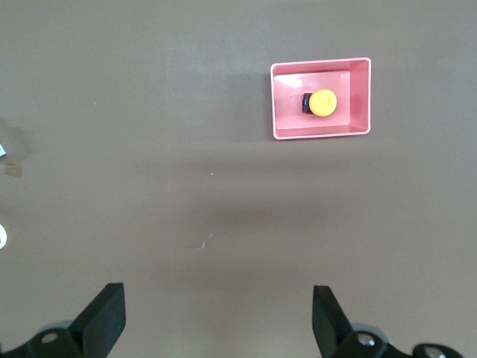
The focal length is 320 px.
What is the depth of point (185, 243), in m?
0.587
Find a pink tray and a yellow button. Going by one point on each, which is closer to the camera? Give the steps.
Pink tray: pixel (346, 76), depth ≈ 52.7 cm
Yellow button: pixel (322, 101), depth ≈ 45.8 cm
Comparison: 45.8 < 52.7
Closer: yellow button
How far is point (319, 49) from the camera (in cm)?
52.1
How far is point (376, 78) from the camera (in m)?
0.529
